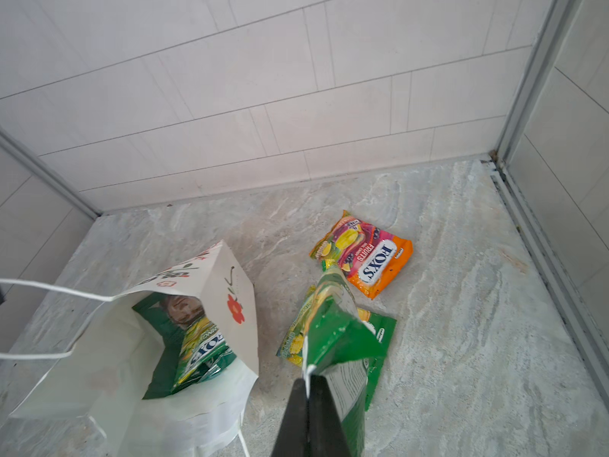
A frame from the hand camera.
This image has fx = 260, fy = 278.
Where along the depth axis is the orange-pink packet at pixel x=369, y=257, counting from the camera (m)? No need to be exact. Return JSON. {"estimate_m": 0.48}
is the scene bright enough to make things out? yes, it's lit well enough to see everything clearly.
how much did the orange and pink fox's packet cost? i can't tell its price from the photo.
Find the depth of pixel x=572, y=129. I need it in m. No need to be exact. Return JSON. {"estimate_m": 0.40}
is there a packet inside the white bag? yes, there's a green and yellow packet inside it.
